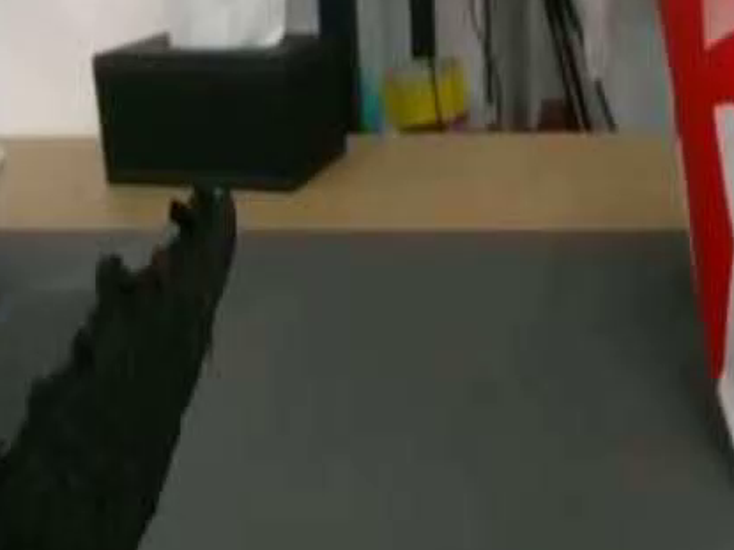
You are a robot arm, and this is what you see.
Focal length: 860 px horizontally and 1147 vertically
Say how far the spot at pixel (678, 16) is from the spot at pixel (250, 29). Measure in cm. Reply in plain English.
Roughly 54.0 cm in a straight line.

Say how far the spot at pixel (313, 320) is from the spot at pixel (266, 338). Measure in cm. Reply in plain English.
Roughly 3.2 cm in a straight line.

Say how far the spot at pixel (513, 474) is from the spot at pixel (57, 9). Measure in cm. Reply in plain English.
Roughly 79.8 cm in a straight line.

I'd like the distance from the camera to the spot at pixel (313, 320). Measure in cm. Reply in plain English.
58.8 cm, roughly.

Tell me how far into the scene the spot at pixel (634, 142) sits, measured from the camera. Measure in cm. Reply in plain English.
Roughly 85.5 cm from the viewpoint.

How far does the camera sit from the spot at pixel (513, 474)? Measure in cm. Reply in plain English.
About 42.8 cm from the camera.

